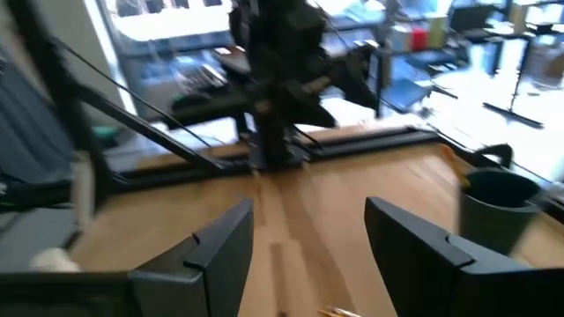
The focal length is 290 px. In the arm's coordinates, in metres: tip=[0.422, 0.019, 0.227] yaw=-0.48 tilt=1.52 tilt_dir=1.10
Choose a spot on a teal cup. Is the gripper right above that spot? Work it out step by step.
Teal cup: pixel (498, 210)
Spot straight below the gripper: below the image
Error right in the image ≈ 0.183 m
Error up in the image ≈ 0.145 m
Image right, in the arm's axes = (cos(yaw), sin(yaw)) = (cos(-0.48), sin(-0.48)) = (0.887, -0.462)
Image up, in the arm's axes = (-sin(yaw), cos(yaw)) = (0.462, 0.887)
Move = error right × image right + error up × image up = 0.183 × (0.887, -0.462) + 0.145 × (0.462, 0.887) = (0.229, 0.044) m
New position = tip + move = (0.422, 0.019) + (0.229, 0.044) = (0.651, 0.063) m
Length of the move = √(0.229² + 0.044²) = 0.233 m
Lined up (within 0.02 m)? 0.233 ≥ 0.02, so no
